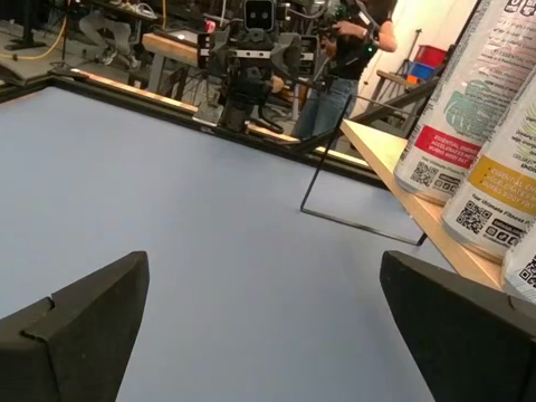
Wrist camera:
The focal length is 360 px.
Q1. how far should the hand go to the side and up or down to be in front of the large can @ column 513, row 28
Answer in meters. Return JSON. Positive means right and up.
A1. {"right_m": 0.163, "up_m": 0.083}

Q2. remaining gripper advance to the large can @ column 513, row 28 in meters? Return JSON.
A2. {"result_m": 0.150}

